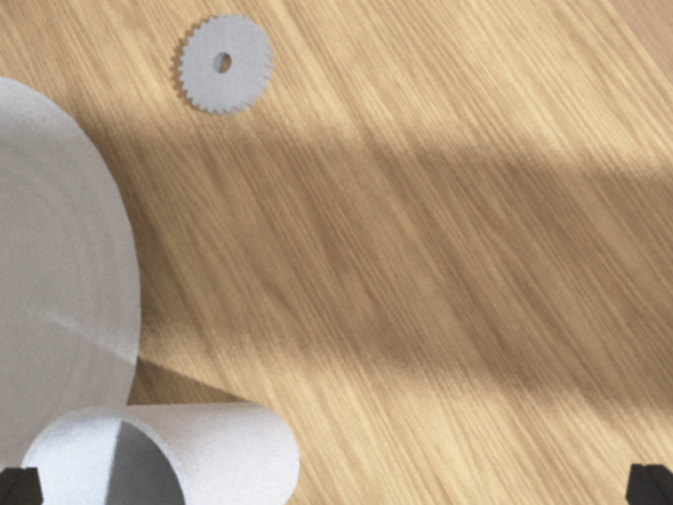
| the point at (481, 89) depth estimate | 31.2 cm. |
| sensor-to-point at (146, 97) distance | 37.5 cm. |
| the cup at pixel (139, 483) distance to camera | 30.8 cm. |
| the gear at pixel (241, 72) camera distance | 34.7 cm. |
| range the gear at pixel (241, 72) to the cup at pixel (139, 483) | 19.3 cm. |
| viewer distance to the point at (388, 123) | 32.6 cm. |
